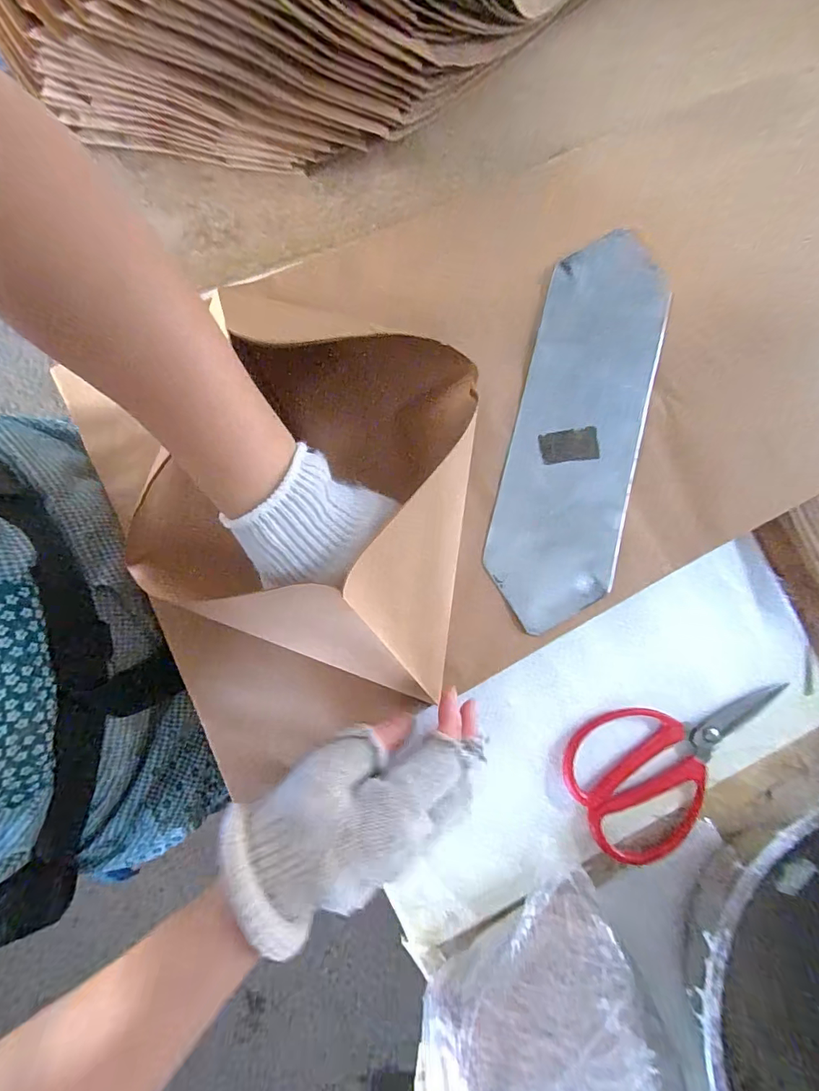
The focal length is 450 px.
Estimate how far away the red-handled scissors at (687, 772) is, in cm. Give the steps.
Edges: (758, 689), (640, 866)
Real size across the view ≈ 15.6 cm
Apparent size = √((758 - 640)² + (866 - 689)²) = 213 px
Distance from the camera = focal length · real size / apparent size = 450 · 15.6 / 213 = 33.0 cm
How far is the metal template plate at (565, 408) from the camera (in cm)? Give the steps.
Edges: (618, 229), (534, 635)
Real size across the view ≈ 33.3 cm
Apparent size = √((618 - 534)² + (635 - 229)²) = 415 px
Distance from the camera = focal length · real size / apparent size = 450 · 33.3 / 415 = 36.1 cm
